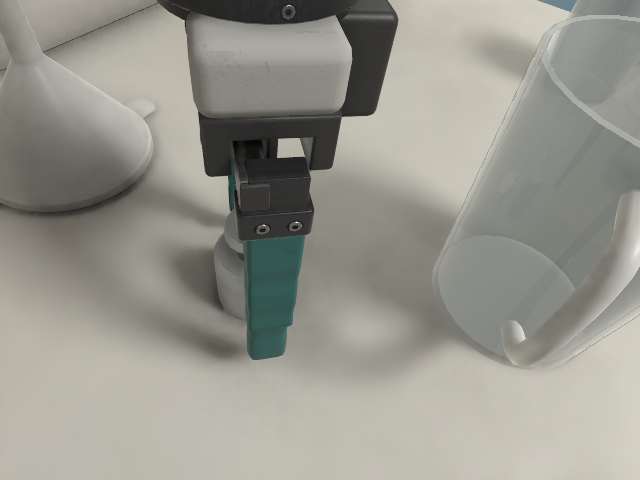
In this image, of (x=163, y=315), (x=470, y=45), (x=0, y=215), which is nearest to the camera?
(x=163, y=315)

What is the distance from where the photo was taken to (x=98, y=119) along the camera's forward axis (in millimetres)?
285

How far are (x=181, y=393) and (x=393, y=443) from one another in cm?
10.8

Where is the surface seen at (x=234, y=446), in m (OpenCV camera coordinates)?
(-0.041, 0.098, 0.209)

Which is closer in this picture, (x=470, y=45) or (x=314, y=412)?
(x=314, y=412)

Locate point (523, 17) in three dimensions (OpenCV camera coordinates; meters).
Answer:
(0.250, -0.274, 0.543)

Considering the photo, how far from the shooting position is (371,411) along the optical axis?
0.744 feet

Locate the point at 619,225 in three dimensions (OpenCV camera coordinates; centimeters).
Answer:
(9.2, -0.4, 13.6)

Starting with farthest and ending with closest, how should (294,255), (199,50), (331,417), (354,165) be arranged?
(354,165) > (331,417) > (294,255) > (199,50)

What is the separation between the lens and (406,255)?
29.2 cm

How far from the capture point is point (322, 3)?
0.350ft

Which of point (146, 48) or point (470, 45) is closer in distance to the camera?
point (146, 48)

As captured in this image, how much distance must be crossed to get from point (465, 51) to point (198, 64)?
44.6 cm

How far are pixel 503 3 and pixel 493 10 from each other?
0.03 metres

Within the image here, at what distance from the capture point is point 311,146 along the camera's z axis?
5.05 inches

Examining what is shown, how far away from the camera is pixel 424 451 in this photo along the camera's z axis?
0.22m

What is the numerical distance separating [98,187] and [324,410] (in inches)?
7.84

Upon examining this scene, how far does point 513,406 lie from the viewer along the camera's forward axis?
237 millimetres

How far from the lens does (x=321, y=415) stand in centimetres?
22.3

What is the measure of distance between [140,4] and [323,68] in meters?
0.43

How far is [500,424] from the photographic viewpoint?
0.23 metres

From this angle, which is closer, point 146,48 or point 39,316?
point 39,316

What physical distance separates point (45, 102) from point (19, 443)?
0.613 ft
